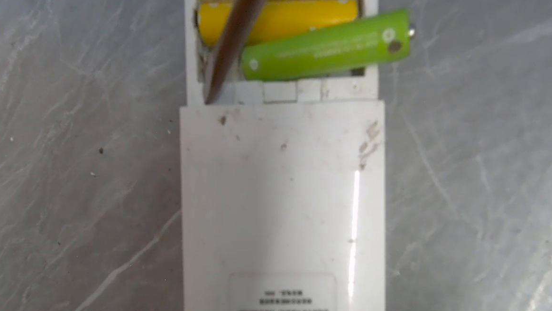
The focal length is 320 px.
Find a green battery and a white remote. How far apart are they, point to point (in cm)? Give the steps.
Green battery: at (326, 45), depth ≈ 7.9 cm
White remote: at (280, 217), depth ≈ 8.3 cm
Offset in the image plane ≈ 4.2 cm
Depth offset = 8.3 - 7.9 = 0.4 cm
Total distance = sqrt(offset in the image plane^2 + depth offset^2) = sqrt(4.2^2 + 0.4^2) = 4.2 cm
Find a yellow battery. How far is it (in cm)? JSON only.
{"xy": [285, 17], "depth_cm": 8.4}
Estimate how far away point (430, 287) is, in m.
0.093
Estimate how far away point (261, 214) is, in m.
0.084
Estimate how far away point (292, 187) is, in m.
0.083
